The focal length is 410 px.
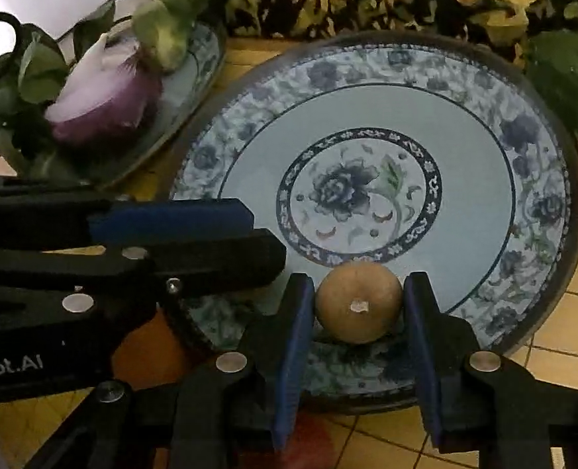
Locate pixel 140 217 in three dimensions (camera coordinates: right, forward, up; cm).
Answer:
(-5.1, 13.3, 0.4)

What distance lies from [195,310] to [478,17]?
0.599 ft

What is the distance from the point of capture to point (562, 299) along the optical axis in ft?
0.382

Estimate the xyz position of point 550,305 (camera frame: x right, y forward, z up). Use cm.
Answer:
(7.4, 10.0, -2.3)

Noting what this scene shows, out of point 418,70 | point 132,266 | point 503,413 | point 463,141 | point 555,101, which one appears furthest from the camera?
point 418,70

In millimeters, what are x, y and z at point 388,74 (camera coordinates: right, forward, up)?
(47, 183, 78)

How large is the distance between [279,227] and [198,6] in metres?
0.186

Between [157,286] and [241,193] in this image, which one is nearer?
[157,286]

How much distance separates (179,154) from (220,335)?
0.090 meters

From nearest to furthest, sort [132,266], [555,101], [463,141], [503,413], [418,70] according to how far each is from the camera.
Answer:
[503,413] → [132,266] → [555,101] → [463,141] → [418,70]

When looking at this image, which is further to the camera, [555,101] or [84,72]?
[84,72]

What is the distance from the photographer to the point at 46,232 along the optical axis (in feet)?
0.419

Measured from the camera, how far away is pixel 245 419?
0.074 meters

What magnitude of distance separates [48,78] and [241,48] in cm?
13.0

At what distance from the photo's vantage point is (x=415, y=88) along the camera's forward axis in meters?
0.175

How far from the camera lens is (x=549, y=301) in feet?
0.332

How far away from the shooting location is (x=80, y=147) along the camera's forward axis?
0.189 m

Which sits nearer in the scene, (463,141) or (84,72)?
(463,141)

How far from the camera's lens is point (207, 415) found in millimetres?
70

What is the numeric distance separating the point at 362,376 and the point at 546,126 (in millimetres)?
116

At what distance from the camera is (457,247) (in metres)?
0.134

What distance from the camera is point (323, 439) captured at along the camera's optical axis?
112mm

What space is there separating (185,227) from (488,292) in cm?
10.5
